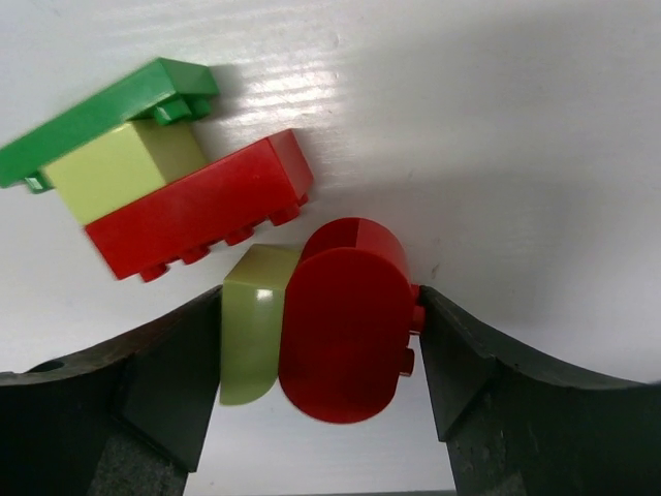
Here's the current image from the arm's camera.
Where would you grab the green lego at pixel (168, 90), its right or left side, to pull it out toward the nearest side edge of the image? Format: JSON -> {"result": "left"}
In a coordinate system for this image where y increases upward, would the green lego at pixel (168, 90) get a higher y value than the red lego at pixel (260, 183)? Format: JSON -> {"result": "yes"}
To crop this photo so the pale yellow-green lego at pixel (129, 162) stays in but the red lego at pixel (260, 183) is cut off, which side should I trim from, left or right? Format: JSON -> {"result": "right"}
Would choosing the red lego at pixel (260, 183) be an error if the request was for whichever of the red lego at pixel (260, 183) and the pale yellow-green lego at pixel (129, 162) is further left in the image? Format: JSON -> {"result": "yes"}
Sliding the green lego at pixel (168, 90) straight sideways out of the frame, which way is the shorter trip, left or right? Format: JSON -> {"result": "left"}
